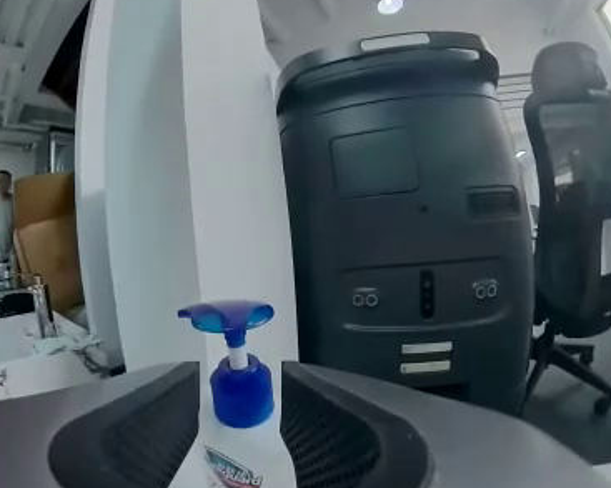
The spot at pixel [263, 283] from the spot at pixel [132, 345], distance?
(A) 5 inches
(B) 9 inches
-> (B)
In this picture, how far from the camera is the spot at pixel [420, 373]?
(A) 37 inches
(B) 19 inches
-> (B)
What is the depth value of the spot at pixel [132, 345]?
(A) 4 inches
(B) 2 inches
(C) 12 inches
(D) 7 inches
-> (C)
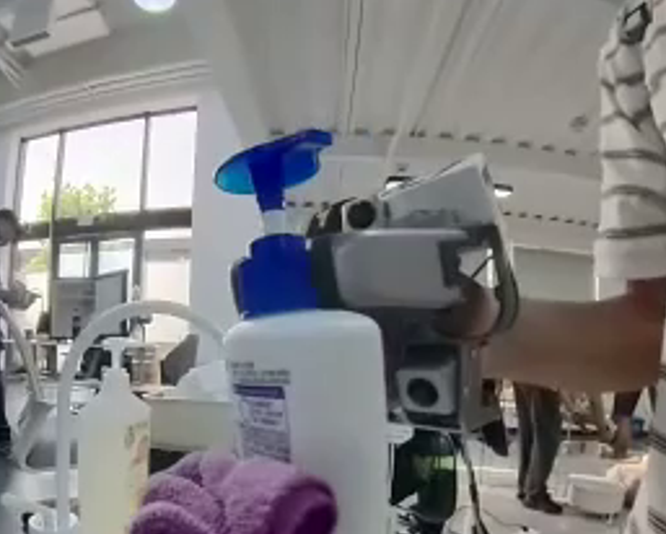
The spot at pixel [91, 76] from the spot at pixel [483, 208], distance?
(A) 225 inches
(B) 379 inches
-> (A)
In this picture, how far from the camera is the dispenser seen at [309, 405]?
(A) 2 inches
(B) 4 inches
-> (B)
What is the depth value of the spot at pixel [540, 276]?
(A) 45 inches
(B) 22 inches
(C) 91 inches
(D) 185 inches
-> (D)
